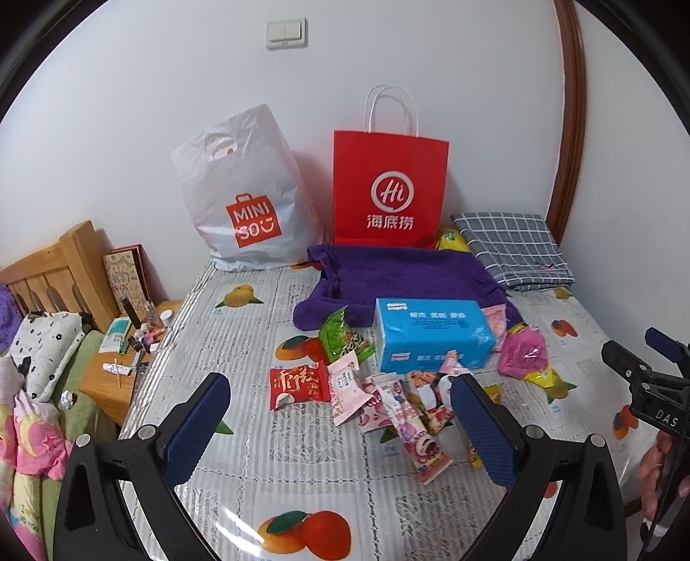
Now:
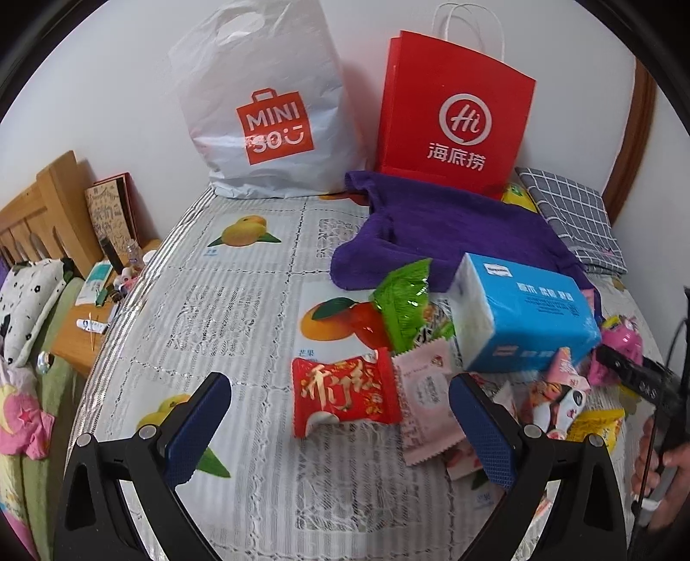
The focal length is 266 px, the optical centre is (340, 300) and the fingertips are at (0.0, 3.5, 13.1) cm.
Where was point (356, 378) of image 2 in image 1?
[303, 375]
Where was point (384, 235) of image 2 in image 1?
[328, 293]
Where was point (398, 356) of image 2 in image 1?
[330, 364]
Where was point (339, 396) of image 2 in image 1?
[293, 385]
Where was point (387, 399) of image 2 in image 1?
[322, 387]
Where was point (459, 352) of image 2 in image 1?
[377, 362]
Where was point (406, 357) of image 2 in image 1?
[334, 365]
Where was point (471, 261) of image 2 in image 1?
[378, 303]
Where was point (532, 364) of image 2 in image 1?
[431, 364]
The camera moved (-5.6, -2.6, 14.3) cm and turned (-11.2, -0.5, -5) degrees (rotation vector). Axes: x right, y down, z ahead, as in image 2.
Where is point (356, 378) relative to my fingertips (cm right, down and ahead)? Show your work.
In image 1: (303, 375)
Lens distortion: small
Without the rotation = (303, 375) rotated by (11.2, 0.5, 5) degrees = (303, 318)
Shift in y = 318 - 378 = -60 px
Pixels from centre = 318 - 300 = 18 px
Depth = (focal length × move down - pixels from centre × move ahead) / shift = (266 × (-2.6) - 18 × 14.3) / (-60) = (-691.6 - 257.4) / (-60) = -949 / (-60) = 15.8 cm
Right of the camera ≈ 1.0 cm
Down from the camera ≈ 4.8 cm
From the fingertips = (right, down, depth) - fingertips = (1.0, 4.8, 15.8) - (0.0, 3.5, 13.1) = (1.0, 1.3, 2.7) cm
If I closed now, would that point be between the fingertips? no
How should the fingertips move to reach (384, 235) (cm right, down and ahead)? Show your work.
In image 1: (328, 293)
Lens distortion: small
Without the rotation = (328, 293) rotated by (11.2, 0.5, 5) degrees = (333, 239)
Shift in x = 333 - 384 = -51 px
Pixels from centre = 333 - 340 = -7 px
Depth = (focal length × move right - pixels from centre × move ahead) / shift = (266 × (-5.6) - (-7) × 14.3) / (-51) = (-1489.6 - (-100.1)) / (-51) = -1389.5 / (-51) = 27.2 cm
Right of the camera ≈ 4.7 cm
Down from the camera ≈ -6.8 cm
From the fingertips = (right, down, depth) - fingertips = (4.7, -6.8, 27.2) - (0.0, 3.5, 13.1) = (4.7, -10.3, 14.1) cm
If I closed now, would that point be between the fingertips? no
